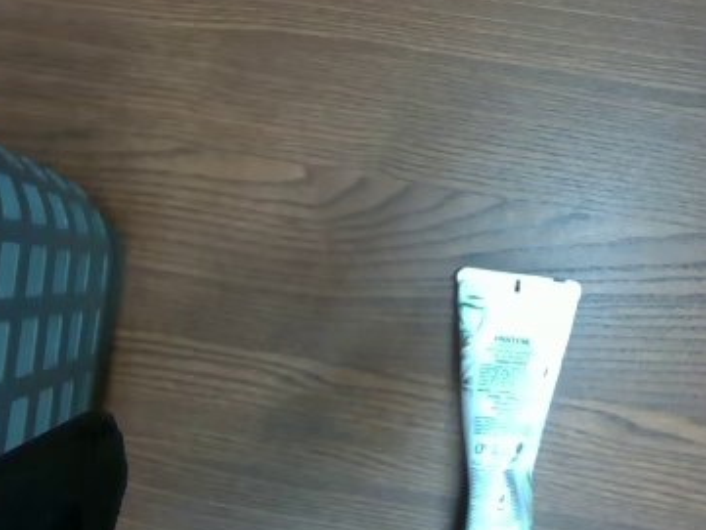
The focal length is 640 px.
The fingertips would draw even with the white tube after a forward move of 25.9 cm.
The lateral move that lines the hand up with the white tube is 4.2 cm to the right.
